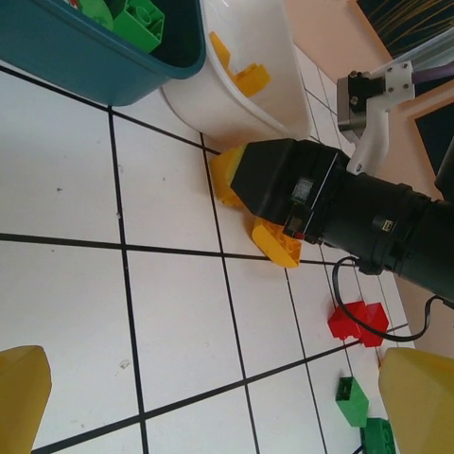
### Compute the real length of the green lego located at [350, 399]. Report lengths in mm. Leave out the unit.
51

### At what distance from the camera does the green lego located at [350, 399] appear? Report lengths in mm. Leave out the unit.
377

